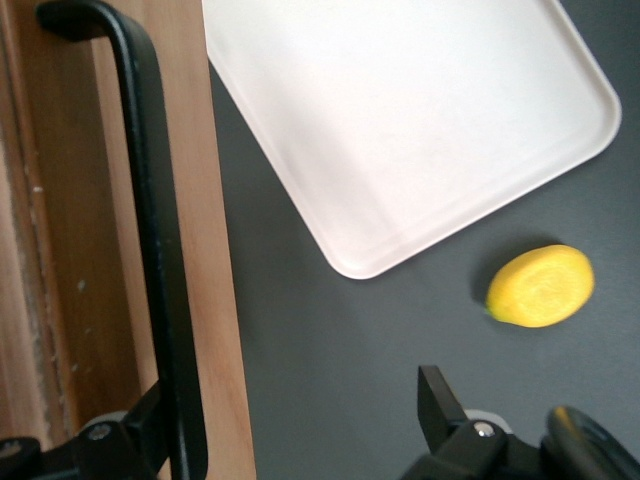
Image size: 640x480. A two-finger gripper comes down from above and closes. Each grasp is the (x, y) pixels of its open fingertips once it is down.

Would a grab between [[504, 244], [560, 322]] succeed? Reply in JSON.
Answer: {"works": true}

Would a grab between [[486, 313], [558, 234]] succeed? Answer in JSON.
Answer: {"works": true}

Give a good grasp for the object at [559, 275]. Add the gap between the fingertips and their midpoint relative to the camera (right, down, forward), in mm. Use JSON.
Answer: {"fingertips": [[487, 252], [556, 330]], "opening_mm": 89, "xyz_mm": [172, 44, 334]}

